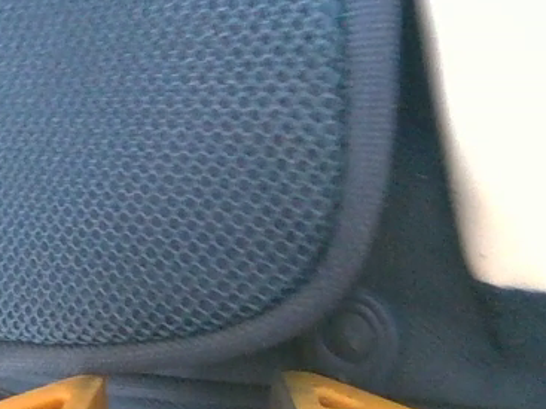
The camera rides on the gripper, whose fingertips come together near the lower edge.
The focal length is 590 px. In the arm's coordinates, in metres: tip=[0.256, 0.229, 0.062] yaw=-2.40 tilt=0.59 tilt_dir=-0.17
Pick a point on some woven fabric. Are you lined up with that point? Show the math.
Woven fabric: pixel (100, 15)
Spot straight below the gripper: (203, 391)
Offset right in the image ≈ -0.008 m
Offset up in the image ≈ 0.058 m
Image right, in the arm's axes = (cos(yaw), sin(yaw)) = (cos(-2.40), sin(-2.40)) = (-0.737, -0.675)
Image up, in the arm's axes = (-sin(yaw), cos(yaw)) = (0.675, -0.737)
Move = offset right × image right + offset up × image up = -0.008 × (-0.737, -0.675) + 0.058 × (0.675, -0.737) = (0.045, -0.037) m
New position = tip + move = (0.256, 0.229) + (0.045, -0.037) = (0.301, 0.192) m
Length of the move = √(0.045² + (-0.037)²) = 0.058 m
Lined up (within 0.02 m)? 0.058 ≥ 0.02, so no
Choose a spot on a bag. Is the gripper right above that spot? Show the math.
Bag: pixel (134, 52)
Spot straight below the gripper: (203, 391)
Offset right in the image ≈ -0.003 m
Offset up in the image ≈ 0.053 m
Image right, in the arm's axes = (cos(yaw), sin(yaw)) = (cos(-2.40), sin(-2.40)) = (-0.737, -0.675)
Image up, in the arm's axes = (-sin(yaw), cos(yaw)) = (0.675, -0.737)
Move = offset right × image right + offset up × image up = -0.003 × (-0.737, -0.675) + 0.053 × (0.675, -0.737) = (0.038, -0.037) m
New position = tip + move = (0.256, 0.229) + (0.038, -0.037) = (0.294, 0.192) m
Length of the move = √(0.038² + (-0.037)²) = 0.053 m
Lined up (within 0.02 m)? 0.053 ≥ 0.02, so no
